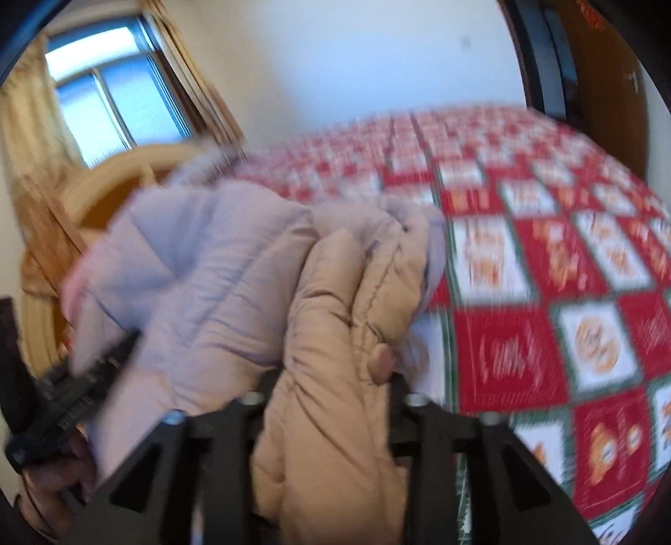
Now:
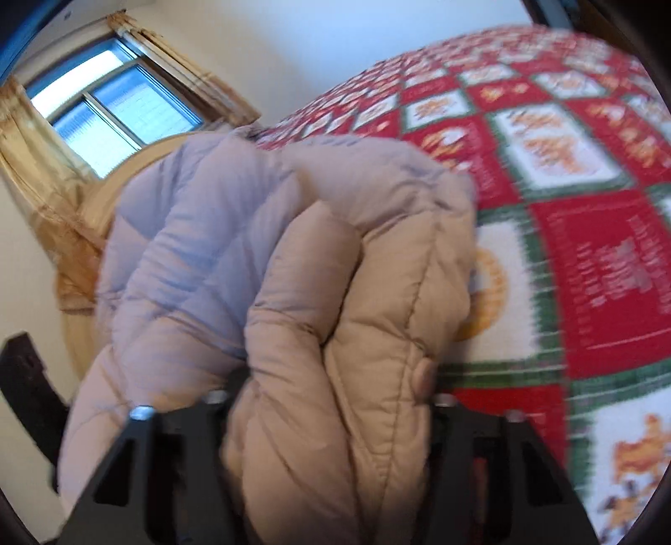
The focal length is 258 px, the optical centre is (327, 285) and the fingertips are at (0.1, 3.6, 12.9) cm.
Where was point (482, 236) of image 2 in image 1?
[418, 327]
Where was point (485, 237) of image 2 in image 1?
[420, 329]
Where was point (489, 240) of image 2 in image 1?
[422, 331]
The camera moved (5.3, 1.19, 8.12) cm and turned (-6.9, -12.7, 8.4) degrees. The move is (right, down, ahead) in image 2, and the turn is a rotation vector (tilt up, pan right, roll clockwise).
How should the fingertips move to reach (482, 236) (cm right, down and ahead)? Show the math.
In image 1: (418, 327)
Lens distortion: too large to triangulate
Estimated depth ≈ 12.2 cm
Right of the camera ≈ 8.6 cm
Down from the camera ≈ -2.7 cm
From the fingertips = (right, down, depth) - fingertips = (8.6, -2.7, 12.2) - (0.1, 3.6, 12.9) = (8.5, -6.3, -0.7) cm
Between the fingers? no
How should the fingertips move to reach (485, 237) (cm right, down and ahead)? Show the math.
In image 1: (420, 329)
Lens distortion: too large to triangulate
Estimated depth ≈ 11.9 cm
Right of the camera ≈ 8.6 cm
Down from the camera ≈ -2.6 cm
From the fingertips = (right, down, depth) - fingertips = (8.6, -2.6, 11.9) - (0.1, 3.6, 12.9) = (8.5, -6.2, -1.0) cm
Between the fingers? no
